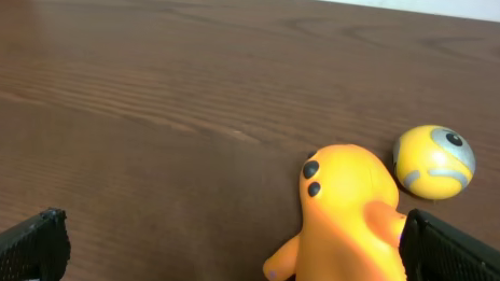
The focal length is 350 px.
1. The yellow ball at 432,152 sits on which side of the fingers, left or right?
right
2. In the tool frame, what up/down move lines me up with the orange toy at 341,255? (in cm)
8.3 down
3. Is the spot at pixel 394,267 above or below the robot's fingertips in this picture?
below
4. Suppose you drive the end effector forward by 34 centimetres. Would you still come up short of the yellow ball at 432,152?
no
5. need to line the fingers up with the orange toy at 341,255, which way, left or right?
right
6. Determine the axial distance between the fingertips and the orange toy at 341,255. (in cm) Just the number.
6.3
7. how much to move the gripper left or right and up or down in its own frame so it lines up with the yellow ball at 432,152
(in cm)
14.9 right / 7.0 down
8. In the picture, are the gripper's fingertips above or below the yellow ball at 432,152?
below
